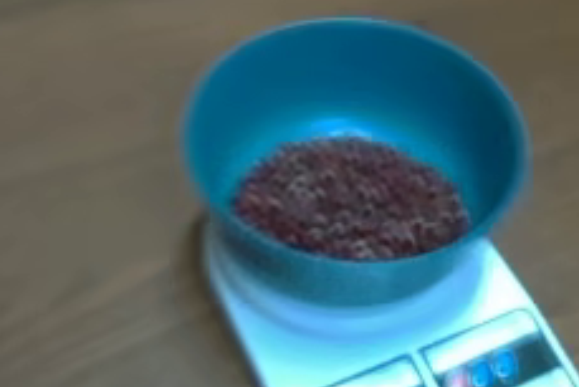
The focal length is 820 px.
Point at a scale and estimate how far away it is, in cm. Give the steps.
Position in the image: (418, 383)
Edges: (259, 384), (506, 269)
Span in the image = √((506 − 259)² + (384 − 269)²) = 272 px
Physical span ≈ 15.2 cm
Distance from the camera = focal length × physical span ÷ span in the image = 820 × 15.2 ÷ 272 = 45.8 cm
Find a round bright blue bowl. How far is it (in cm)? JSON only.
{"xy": [335, 74], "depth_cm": 46.8}
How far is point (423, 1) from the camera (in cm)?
64.4
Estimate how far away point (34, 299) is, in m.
0.449
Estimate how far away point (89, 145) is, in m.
0.520
